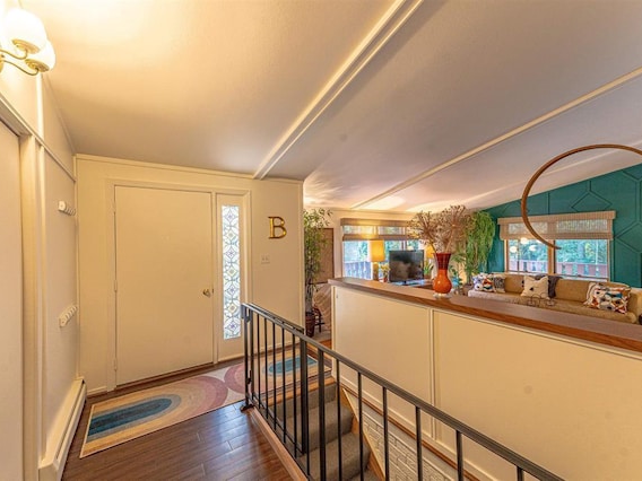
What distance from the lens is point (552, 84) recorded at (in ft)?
7.58

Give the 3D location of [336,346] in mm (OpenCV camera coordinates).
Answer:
(160, 1083, 2885)

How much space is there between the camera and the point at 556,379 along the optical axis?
133cm

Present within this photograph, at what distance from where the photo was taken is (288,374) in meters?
2.95

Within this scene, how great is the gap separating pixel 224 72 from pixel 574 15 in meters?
2.16

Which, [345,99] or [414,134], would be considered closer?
[345,99]

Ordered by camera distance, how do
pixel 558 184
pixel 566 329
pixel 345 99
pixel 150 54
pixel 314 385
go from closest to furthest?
pixel 566 329 → pixel 150 54 → pixel 345 99 → pixel 314 385 → pixel 558 184

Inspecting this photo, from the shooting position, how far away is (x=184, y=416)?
2343 mm

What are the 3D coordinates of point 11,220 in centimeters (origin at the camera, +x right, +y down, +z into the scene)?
(-150, -10, 139)

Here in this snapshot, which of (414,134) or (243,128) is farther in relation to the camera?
(414,134)

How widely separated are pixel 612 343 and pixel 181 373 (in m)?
3.48

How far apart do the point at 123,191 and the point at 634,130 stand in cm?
598

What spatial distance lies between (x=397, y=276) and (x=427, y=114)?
472 centimetres

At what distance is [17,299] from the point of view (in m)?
1.44

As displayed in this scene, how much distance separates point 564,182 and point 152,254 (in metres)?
7.44

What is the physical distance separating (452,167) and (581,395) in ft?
11.4

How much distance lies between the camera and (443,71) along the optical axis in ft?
6.67

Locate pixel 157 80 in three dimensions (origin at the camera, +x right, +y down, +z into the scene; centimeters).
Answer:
(-107, -105, 186)

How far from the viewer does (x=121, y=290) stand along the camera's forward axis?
286 centimetres

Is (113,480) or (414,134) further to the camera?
(414,134)

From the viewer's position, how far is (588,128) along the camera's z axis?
10.5 feet

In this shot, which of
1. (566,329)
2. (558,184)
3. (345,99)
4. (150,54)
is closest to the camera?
(566,329)

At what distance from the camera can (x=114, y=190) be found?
2.83m
